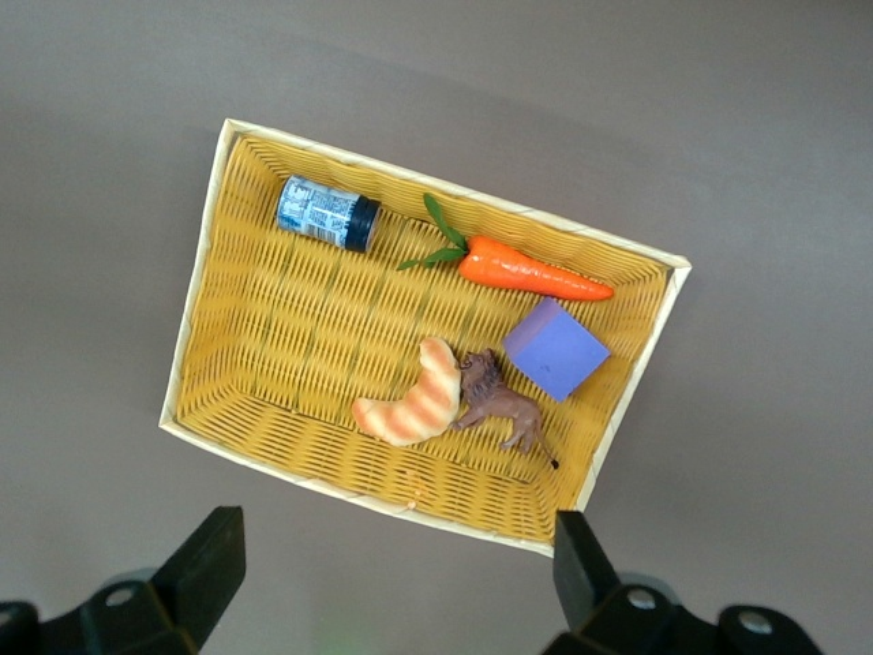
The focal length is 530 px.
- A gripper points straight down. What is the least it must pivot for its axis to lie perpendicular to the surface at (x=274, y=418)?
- 67 deg
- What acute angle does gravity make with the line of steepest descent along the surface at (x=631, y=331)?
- 18 deg
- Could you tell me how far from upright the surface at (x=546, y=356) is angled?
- 88 deg
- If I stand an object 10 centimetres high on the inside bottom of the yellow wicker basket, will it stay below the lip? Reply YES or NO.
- NO
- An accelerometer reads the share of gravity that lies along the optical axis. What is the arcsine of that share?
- 78 deg
